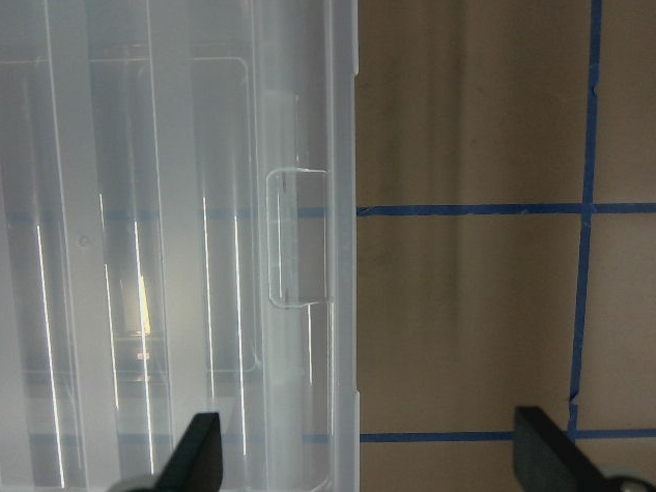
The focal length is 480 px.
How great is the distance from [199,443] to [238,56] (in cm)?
34.8

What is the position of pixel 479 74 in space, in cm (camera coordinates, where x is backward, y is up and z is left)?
(-45.7, 16.3, -14.3)

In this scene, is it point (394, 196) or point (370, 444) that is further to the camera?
point (370, 444)

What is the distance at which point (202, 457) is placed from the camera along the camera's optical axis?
12.5 cm

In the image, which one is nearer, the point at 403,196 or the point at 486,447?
the point at 403,196

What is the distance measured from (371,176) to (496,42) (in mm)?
170

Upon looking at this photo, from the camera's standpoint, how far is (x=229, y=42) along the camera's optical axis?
1.308 feet

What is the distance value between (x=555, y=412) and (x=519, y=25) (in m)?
0.391

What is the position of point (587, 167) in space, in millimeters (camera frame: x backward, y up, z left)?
(-469, 77, -252)

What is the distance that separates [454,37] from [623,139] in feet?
0.628

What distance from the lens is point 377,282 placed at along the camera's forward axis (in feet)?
1.594

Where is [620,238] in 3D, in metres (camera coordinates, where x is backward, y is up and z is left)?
(-0.479, 0.007, -0.291)

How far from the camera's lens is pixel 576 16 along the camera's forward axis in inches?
17.65

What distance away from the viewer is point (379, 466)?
0.515 metres

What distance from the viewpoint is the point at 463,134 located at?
465 mm

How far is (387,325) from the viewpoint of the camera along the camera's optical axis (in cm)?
49.3

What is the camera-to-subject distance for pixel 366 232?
479mm

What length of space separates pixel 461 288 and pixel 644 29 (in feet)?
0.978

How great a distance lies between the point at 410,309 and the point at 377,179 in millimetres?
135

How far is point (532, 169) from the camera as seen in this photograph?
0.469 metres

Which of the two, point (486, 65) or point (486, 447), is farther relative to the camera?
point (486, 447)
